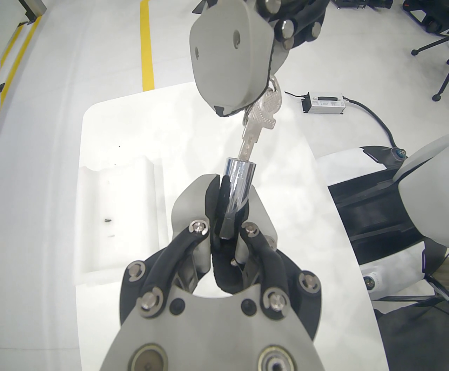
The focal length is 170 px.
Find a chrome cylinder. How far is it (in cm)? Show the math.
Position in the image: (239, 187)
Endpoints: (222, 238), (241, 161)
Apparent span = √((241 − 222)² + (238 − 161)²) = 79 px
True span ≈ 5.1 cm
Distance = focal length × true span ÷ apparent span = 170 × 5.1 ÷ 79 = 11.0 cm
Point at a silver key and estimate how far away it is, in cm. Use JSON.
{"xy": [260, 115], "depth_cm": 10.0}
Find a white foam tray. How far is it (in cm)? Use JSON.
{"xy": [115, 217], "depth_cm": 37.3}
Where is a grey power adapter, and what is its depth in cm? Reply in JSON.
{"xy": [324, 102], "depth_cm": 113.5}
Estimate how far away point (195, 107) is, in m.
0.478
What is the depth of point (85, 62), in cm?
154.6
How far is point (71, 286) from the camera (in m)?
0.892
